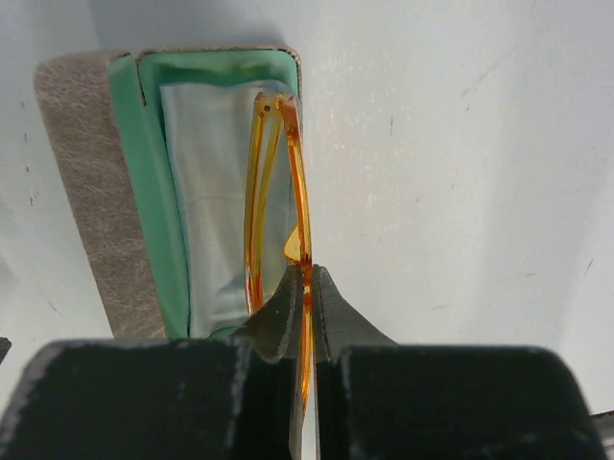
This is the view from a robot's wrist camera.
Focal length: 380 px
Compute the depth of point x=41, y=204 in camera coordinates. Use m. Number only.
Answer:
0.187
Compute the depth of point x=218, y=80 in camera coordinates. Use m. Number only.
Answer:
0.160
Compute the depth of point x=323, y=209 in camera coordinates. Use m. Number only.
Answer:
0.200
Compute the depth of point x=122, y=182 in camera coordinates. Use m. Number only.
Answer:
0.092
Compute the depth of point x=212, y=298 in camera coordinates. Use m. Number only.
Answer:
0.207
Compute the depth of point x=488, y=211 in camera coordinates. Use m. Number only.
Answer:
0.212
